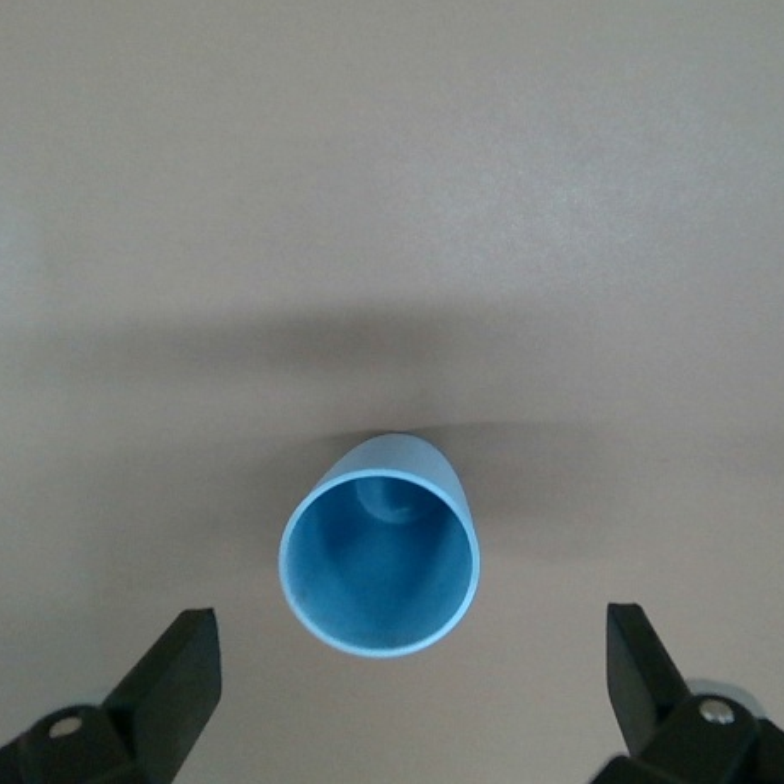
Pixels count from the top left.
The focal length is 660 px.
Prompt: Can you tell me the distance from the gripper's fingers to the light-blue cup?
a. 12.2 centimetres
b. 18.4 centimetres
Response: b

